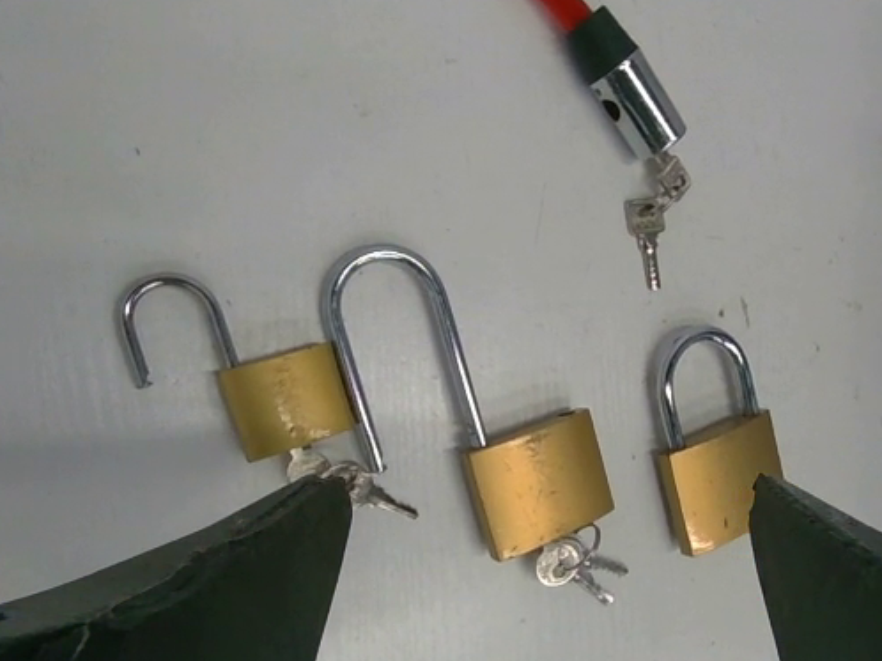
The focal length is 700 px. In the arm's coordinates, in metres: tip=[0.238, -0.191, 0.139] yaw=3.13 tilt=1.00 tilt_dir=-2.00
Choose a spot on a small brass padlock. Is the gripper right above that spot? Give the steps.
Small brass padlock: at (286, 399)
Where the gripper would land: (374, 455)
Error right in the picture ≈ -0.032 m
Error up in the picture ≈ 0.020 m
Picture right, in the arm's axes = (cos(yaw), sin(yaw)) = (cos(3.13), sin(3.13)) = (-1.000, 0.012)
Picture up, in the arm's axes = (-sin(yaw), cos(yaw)) = (-0.012, -1.000)
Move = error right × picture right + error up × picture up = -0.032 × (-1.000, 0.012) + 0.020 × (-0.012, -1.000) = (0.032, -0.020) m
Goal = tip + move = (0.238, -0.191) + (0.032, -0.020) = (0.270, -0.211) m
Distance to move = √(0.032² + (-0.020)²) = 0.038 m
Lined up (within 0.02 m)? 0.038 ≥ 0.02, so no
